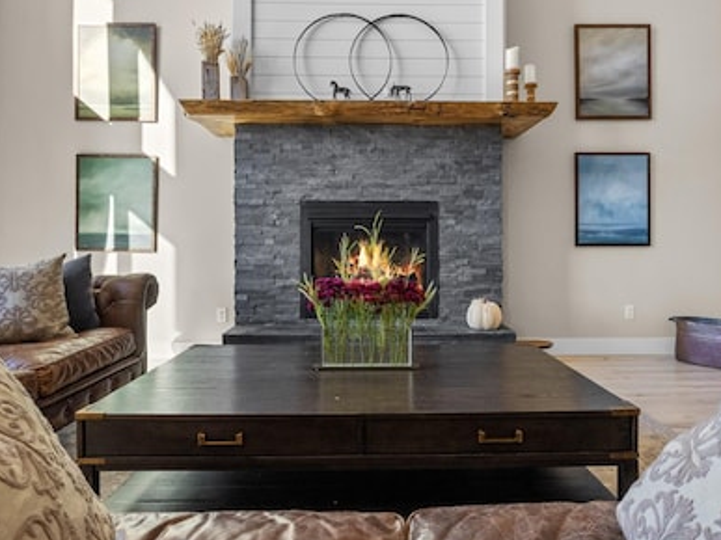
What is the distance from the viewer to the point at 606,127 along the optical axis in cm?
511

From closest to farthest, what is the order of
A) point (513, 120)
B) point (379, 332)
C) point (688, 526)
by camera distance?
point (688, 526) → point (379, 332) → point (513, 120)

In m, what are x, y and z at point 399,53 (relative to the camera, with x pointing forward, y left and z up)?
(4.67, -0.29, 1.61)

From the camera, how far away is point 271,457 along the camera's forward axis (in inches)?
73.4

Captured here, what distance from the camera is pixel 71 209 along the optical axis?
202 inches

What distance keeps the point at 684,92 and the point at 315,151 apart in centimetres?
305

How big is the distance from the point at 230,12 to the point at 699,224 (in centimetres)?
415

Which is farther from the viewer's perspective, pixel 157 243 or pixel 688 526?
pixel 157 243

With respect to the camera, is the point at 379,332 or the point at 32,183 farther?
the point at 32,183

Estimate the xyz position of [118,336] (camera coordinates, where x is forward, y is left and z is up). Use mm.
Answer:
(3386, 1253, -339)

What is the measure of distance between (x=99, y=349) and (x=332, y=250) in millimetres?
2056

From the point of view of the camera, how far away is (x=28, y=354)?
9.20 ft

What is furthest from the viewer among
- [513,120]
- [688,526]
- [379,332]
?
[513,120]

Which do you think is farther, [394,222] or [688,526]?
[394,222]

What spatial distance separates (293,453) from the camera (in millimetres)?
1863

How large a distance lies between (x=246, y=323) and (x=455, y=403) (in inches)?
117

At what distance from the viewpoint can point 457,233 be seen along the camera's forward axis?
476cm

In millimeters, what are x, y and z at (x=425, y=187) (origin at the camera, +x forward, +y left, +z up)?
(4727, -486, 619)

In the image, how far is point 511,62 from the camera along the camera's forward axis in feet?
14.3

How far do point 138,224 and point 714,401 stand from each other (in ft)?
13.8

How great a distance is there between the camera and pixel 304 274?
4.57 metres

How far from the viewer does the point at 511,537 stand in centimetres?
105

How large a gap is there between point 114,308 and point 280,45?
7.39 ft
